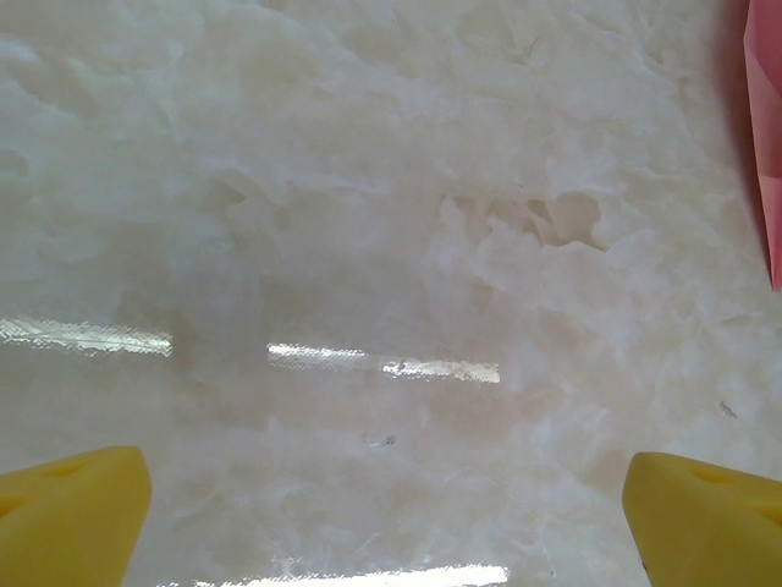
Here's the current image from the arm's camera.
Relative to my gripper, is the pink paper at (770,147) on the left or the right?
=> right
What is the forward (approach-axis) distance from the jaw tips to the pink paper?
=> ~19.3 centimetres
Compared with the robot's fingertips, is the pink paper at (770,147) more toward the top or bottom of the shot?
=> top
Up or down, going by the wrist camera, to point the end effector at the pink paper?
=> up
